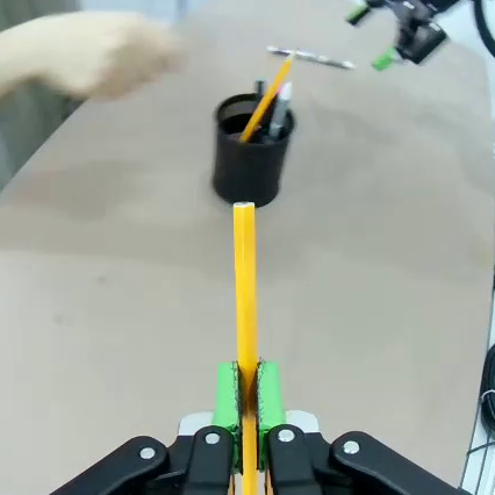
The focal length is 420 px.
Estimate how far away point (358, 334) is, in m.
0.403
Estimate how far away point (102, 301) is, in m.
0.402
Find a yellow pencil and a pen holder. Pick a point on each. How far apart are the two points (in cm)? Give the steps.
Yellow pencil: pixel (252, 124), depth ≈ 42.0 cm
Pen holder: pixel (248, 171), depth ≈ 41.8 cm
Difference across the image ≈ 5.2 cm
Depth difference = 42.0 - 41.8 = 0.2 cm
Straight-line distance = sqrt(difference across the image^2 + depth difference^2) = sqrt(5.2^2 + 0.2^2) = 5.2 cm
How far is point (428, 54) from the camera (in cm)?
40.7
